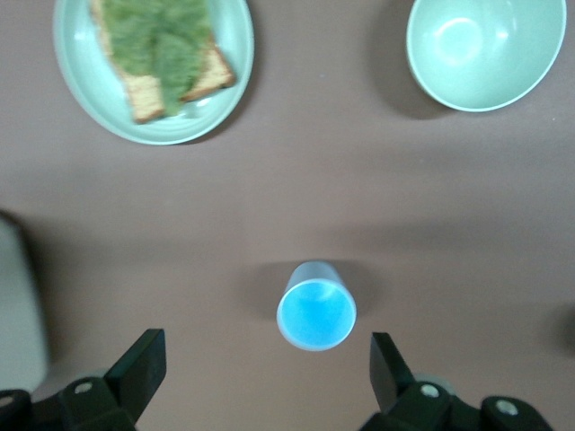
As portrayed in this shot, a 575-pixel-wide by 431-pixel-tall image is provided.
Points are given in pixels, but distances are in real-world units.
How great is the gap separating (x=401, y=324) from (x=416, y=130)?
237 mm

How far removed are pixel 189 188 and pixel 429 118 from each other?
0.280 meters

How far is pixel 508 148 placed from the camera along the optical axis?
38.0cm

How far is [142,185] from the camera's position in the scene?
408 millimetres

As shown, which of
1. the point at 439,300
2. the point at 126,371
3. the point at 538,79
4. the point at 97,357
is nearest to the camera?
the point at 126,371

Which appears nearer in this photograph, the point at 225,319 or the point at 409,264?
the point at 409,264

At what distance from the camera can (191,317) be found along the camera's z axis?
1.469ft

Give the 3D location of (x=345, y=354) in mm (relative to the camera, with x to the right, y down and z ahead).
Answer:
(72, 175, 451)

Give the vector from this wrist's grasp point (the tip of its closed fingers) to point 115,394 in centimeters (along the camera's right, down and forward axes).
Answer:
(-4.6, -0.6, -5.3)

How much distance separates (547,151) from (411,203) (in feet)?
0.511

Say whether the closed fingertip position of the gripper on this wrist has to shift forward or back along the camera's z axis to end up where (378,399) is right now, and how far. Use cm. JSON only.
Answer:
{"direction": "back", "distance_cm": 2.8}

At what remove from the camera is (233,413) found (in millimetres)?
481

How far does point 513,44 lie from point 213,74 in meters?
0.297

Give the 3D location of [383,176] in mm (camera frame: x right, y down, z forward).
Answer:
(105, -49, 393)

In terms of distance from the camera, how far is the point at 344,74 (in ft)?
1.211

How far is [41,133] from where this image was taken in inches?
15.69

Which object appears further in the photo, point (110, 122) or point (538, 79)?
point (110, 122)

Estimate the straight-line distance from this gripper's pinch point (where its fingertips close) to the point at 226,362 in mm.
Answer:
332

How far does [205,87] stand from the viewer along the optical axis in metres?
0.357

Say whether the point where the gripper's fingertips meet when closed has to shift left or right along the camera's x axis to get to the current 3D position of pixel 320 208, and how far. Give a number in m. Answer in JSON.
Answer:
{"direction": "right", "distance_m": 0.045}

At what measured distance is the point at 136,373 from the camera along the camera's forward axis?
0.404ft

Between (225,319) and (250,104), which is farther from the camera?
(225,319)

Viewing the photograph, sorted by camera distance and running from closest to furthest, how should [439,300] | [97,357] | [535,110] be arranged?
[535,110] < [439,300] < [97,357]

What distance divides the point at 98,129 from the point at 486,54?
1.390ft

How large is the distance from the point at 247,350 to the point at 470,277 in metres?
0.294

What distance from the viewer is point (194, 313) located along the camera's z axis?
44.6cm

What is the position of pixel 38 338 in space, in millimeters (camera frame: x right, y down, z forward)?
(-321, 151, 439)
